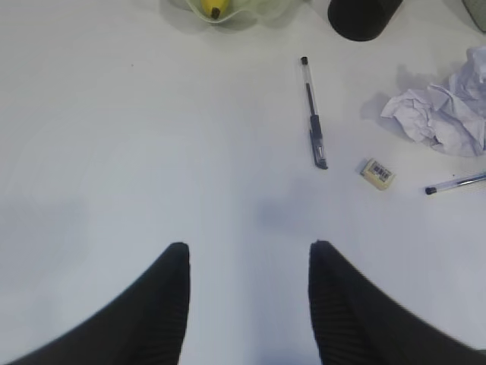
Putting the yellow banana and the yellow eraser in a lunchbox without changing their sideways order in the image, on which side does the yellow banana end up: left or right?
Left
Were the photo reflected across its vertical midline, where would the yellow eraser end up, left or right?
Left
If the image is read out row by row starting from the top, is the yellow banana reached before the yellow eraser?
Yes
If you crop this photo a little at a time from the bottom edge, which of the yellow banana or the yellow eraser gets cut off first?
The yellow eraser
